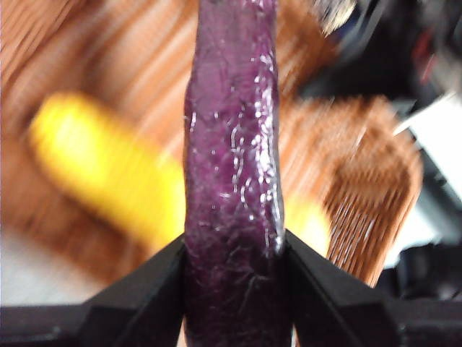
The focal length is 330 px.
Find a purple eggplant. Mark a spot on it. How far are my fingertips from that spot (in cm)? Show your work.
Where the fingertips would meet: pixel (236, 240), depth ~ 13.3 cm
Purple eggplant: pixel (236, 299), depth ~ 9.3 cm
Forward = object depth - fingertip depth = 9.3 - 13.3 = -4.0 cm
Right of the fingertips ~ 0.0 cm
Down from the fingertips ~ 0.9 cm
Straight-line distance = sqrt(forward**2 + right**2 + down**2) = sqrt((-4.0)**2 + 0.0**2 + 0.9**2) = 4.1 cm
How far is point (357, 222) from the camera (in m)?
0.284
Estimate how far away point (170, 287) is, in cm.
8.7
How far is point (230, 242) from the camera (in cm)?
9.4
